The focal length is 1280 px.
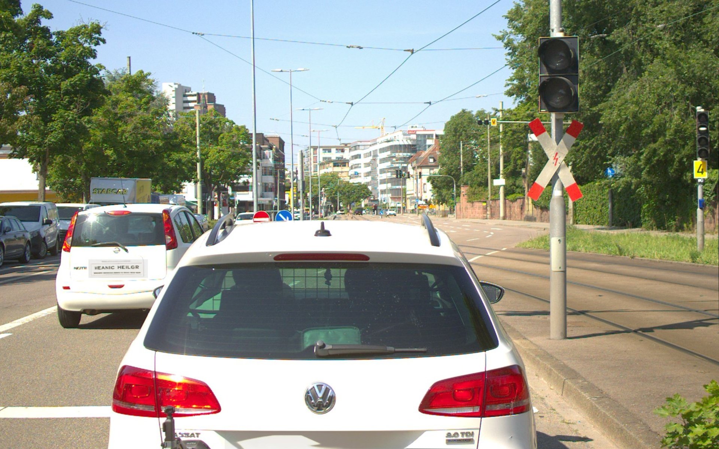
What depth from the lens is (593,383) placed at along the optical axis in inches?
388

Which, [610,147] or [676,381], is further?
[610,147]

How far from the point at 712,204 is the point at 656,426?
45437mm

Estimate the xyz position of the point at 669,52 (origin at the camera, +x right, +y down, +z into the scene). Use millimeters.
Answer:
(13325, -7097, 54686)

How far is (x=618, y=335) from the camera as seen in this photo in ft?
43.6

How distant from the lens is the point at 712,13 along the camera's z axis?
52.8 metres

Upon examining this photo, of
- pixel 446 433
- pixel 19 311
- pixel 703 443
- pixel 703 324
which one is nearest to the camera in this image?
pixel 446 433

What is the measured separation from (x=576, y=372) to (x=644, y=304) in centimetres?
744

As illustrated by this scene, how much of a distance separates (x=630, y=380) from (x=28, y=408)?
181 inches

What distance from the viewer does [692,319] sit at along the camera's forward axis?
14904 mm

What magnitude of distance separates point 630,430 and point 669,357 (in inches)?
142

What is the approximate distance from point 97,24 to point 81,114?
470 cm

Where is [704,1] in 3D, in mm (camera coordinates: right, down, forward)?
(14143, -8859, 52283)

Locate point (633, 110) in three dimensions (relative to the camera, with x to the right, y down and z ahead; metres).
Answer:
(11.03, -4.35, 51.15)

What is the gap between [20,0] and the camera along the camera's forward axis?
35.6 m

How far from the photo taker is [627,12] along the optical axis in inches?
2159

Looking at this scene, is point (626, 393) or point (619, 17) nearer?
point (626, 393)

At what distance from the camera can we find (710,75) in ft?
164

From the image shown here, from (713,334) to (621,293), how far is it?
5.95 m

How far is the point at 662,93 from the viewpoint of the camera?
51467 mm

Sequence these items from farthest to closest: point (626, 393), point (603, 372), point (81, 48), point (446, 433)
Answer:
point (81, 48) → point (603, 372) → point (626, 393) → point (446, 433)

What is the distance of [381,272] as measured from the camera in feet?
15.3

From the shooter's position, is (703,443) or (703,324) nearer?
(703,443)
